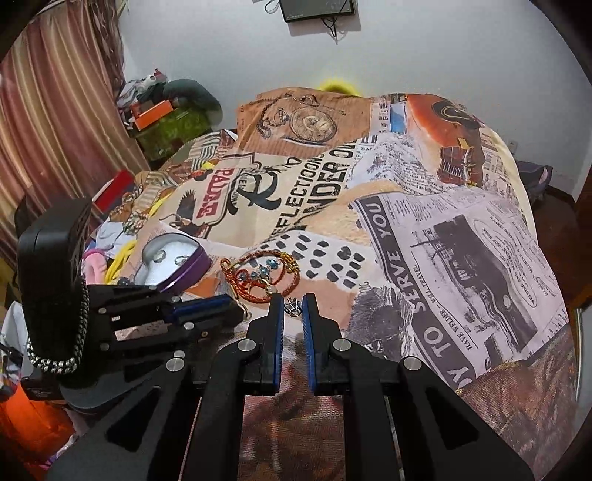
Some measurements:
I'm trying to tell which is farther from the camera, the spot at pixel [293, 332] or the spot at pixel [339, 167]. Answer in a sentence.
=> From the camera's viewpoint, the farther of the spot at pixel [293, 332] and the spot at pixel [339, 167] is the spot at pixel [339, 167].
I'm trying to figure out if the spot at pixel [317, 311] or the spot at pixel [191, 137] is closer to the camera. Which? Answer in a sentence.
=> Between the spot at pixel [317, 311] and the spot at pixel [191, 137], the one more in the foreground is the spot at pixel [317, 311].
Which object has the greater depth, the spot at pixel [378, 120] or the spot at pixel [103, 161]? Answer in a sentence.
=> Given the spot at pixel [378, 120] and the spot at pixel [103, 161], the farther one from the lens is the spot at pixel [103, 161].
What's the spatial distance between the spot at pixel [293, 332] and the spot at pixel [378, 120]? Answer in a sentence.
=> The vector from the spot at pixel [293, 332] to the spot at pixel [378, 120] has a length of 0.661 m.
What is the depth value of the spot at pixel [258, 263]? Answer in a sentence.
=> Along the camera's viewing axis, the spot at pixel [258, 263] is 0.213 m out.
